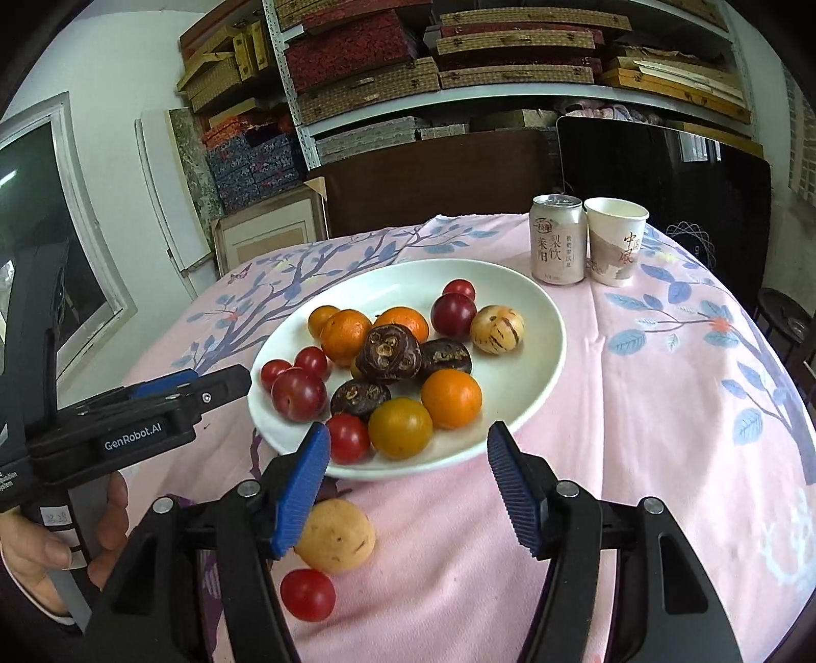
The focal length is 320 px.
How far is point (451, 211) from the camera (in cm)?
102.5
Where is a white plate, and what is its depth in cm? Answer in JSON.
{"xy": [408, 281], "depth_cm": 33.7}
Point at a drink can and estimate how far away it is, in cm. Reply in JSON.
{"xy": [557, 240], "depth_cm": 27.6}
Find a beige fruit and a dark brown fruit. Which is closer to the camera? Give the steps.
Beige fruit: at (337, 536), depth ≈ 12.7 cm
Dark brown fruit: at (389, 353), depth ≈ 20.1 cm
Comparison: 12.7 < 20.1
Closer: beige fruit
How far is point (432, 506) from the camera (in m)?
0.164
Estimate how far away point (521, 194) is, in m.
0.924
